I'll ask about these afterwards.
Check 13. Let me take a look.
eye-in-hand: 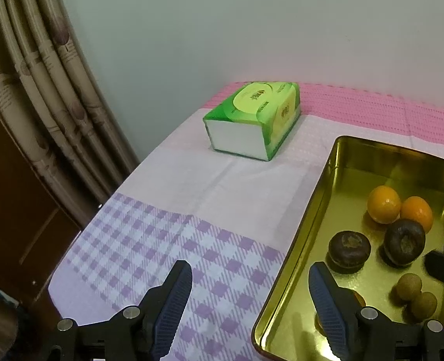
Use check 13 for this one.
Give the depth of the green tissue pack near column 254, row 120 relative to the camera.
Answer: Maybe 288mm.
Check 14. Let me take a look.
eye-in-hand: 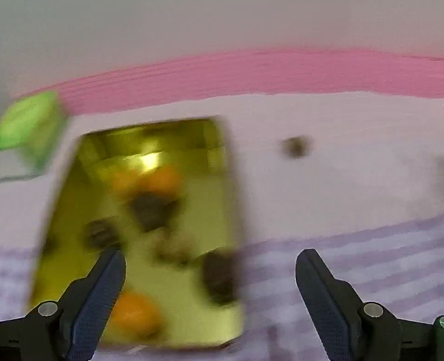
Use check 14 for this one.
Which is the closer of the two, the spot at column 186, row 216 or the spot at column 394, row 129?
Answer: The spot at column 186, row 216 sits closer.
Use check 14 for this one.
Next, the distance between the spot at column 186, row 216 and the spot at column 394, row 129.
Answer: Just about 319mm.
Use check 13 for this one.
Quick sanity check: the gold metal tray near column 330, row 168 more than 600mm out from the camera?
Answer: Nope.
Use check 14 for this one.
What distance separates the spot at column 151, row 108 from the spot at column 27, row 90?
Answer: About 342mm.
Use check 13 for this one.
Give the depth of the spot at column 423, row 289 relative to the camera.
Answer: Approximately 141mm.
